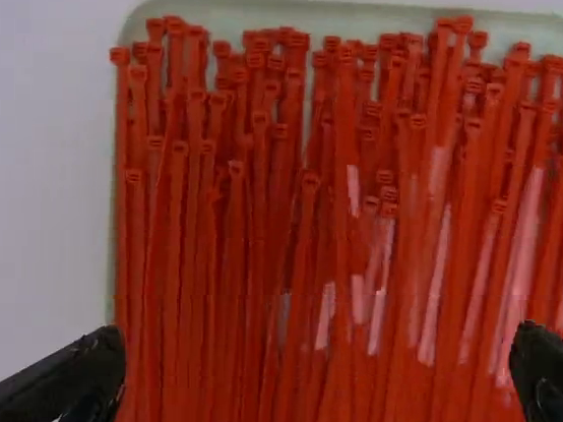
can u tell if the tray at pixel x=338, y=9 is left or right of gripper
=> The tray at pixel x=338, y=9? right.
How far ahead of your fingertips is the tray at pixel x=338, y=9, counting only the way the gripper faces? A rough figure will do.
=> About 17 centimeters, forward only.
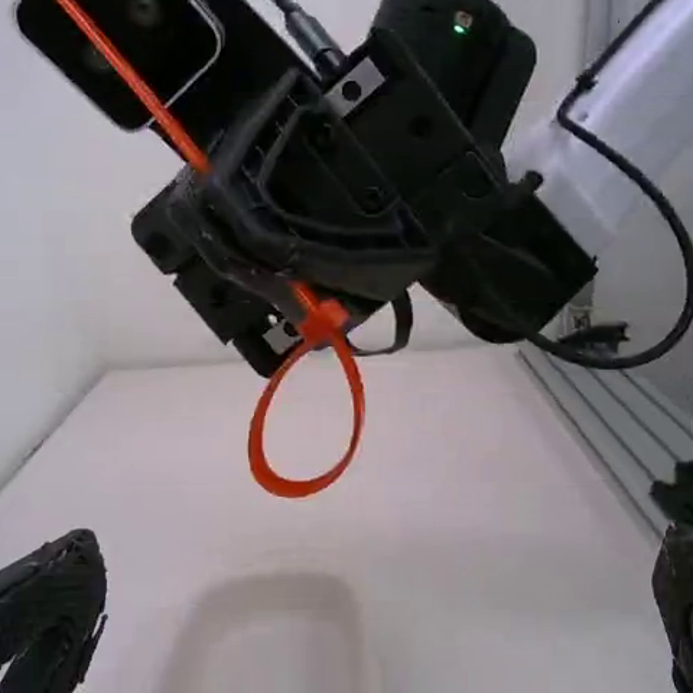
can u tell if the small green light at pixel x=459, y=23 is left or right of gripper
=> The small green light at pixel x=459, y=23? right.
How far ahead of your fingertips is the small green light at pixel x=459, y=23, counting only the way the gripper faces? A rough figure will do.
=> About 19 centimeters, forward only.
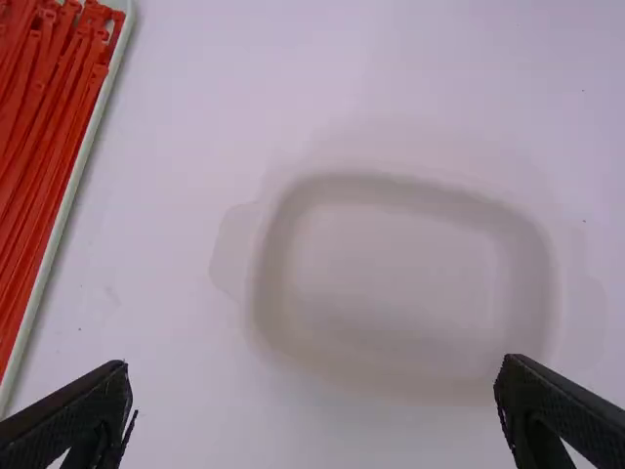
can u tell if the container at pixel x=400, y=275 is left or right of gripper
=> The container at pixel x=400, y=275? right.
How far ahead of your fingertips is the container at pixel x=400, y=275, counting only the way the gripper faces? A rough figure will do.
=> About 16 centimeters, forward only.
